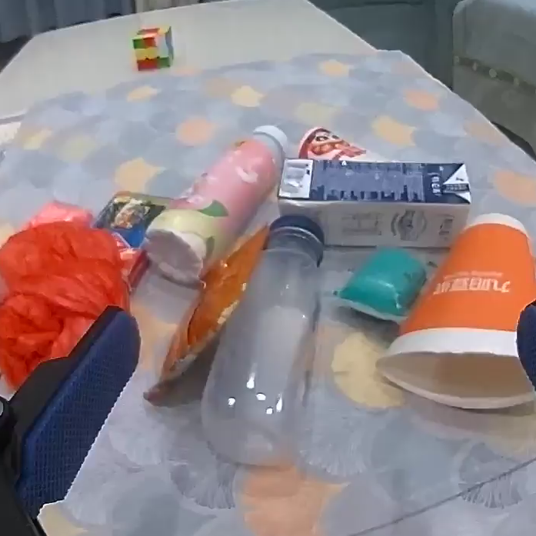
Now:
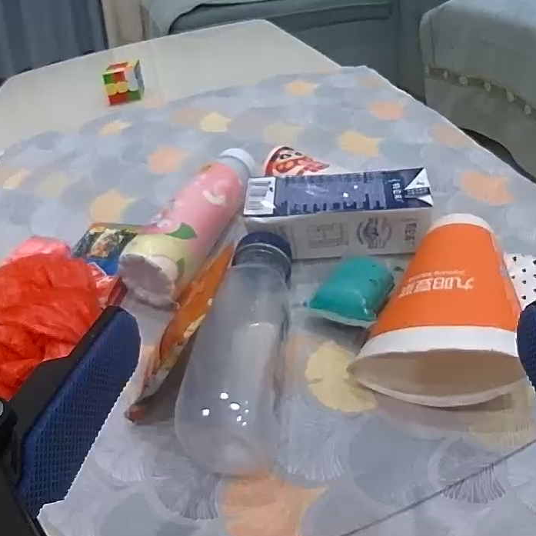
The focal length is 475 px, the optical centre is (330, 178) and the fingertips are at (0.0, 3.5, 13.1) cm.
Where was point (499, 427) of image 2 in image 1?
[521, 433]
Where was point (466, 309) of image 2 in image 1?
[499, 313]
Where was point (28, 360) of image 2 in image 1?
[47, 333]
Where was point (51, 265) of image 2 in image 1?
[74, 234]
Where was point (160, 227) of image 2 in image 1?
[190, 202]
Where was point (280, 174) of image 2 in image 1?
[316, 156]
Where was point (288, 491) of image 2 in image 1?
[309, 485]
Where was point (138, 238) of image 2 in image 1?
[167, 212]
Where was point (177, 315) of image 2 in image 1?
[206, 296]
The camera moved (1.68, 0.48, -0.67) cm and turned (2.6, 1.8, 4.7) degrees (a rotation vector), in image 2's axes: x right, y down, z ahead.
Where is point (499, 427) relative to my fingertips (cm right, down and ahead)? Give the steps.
Same point in image 1: (521, 433)
Lens distortion: too large to triangulate
Depth by eye ≈ 21.7 cm
Right of the camera ≈ 9.0 cm
Down from the camera ≈ 13.3 cm
Offset = (right, down, depth) - fingertips = (9.0, 13.3, 21.7) - (0.0, 3.5, 13.1) = (9.0, 9.8, 8.6) cm
If I closed now, would that point be between the fingertips? no
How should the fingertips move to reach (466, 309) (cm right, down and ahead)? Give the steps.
Same point in image 1: (499, 313)
Lens distortion: too large to triangulate
Depth by eye ≈ 23.2 cm
Right of the camera ≈ 7.0 cm
Down from the camera ≈ 6.8 cm
Offset = (right, down, depth) - fingertips = (7.0, 6.8, 23.2) - (0.0, 3.5, 13.1) = (7.0, 3.3, 10.1) cm
If I closed now, would that point be between the fingertips? no
